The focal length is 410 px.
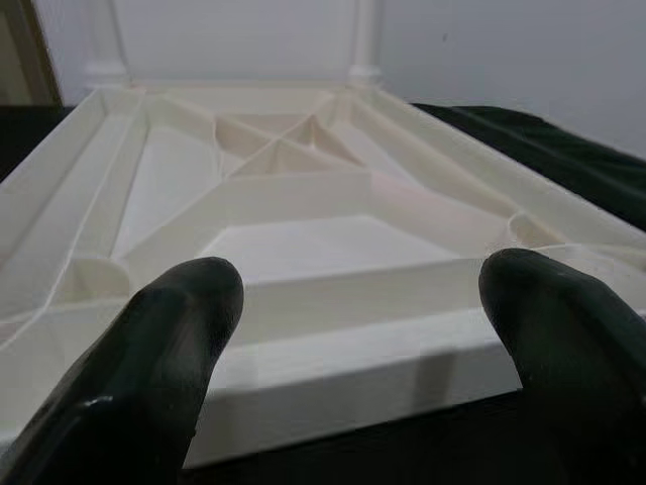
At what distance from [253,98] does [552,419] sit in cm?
46.7

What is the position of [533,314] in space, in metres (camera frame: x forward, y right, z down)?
(0.082, 0.041, 0.015)

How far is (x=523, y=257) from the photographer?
0.300 feet

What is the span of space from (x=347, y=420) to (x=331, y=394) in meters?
0.015

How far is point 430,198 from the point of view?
0.898ft

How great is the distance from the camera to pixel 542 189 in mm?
273

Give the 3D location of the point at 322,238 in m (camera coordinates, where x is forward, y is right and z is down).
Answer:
(0.270, -0.003, -0.001)

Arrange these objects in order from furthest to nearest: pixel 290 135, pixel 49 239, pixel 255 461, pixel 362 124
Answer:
pixel 362 124 > pixel 290 135 > pixel 49 239 > pixel 255 461

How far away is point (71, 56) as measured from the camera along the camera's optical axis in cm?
45.5

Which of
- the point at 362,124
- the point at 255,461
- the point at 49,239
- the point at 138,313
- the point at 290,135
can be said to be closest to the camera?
the point at 138,313

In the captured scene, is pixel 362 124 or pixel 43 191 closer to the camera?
pixel 43 191

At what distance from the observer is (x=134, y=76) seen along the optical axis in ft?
1.597

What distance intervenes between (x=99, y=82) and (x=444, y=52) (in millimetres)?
462

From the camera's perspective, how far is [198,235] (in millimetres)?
248

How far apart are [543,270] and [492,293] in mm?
18

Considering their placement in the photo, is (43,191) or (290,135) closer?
(43,191)

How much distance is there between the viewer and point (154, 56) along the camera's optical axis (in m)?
0.482

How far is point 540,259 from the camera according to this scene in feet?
0.289

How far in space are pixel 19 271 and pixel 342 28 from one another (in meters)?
0.466

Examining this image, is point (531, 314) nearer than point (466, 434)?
Yes

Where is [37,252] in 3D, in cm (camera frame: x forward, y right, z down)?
(22.6, -15.9, 0.7)

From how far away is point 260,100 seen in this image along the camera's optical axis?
0.481 metres

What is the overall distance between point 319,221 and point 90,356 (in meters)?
0.230
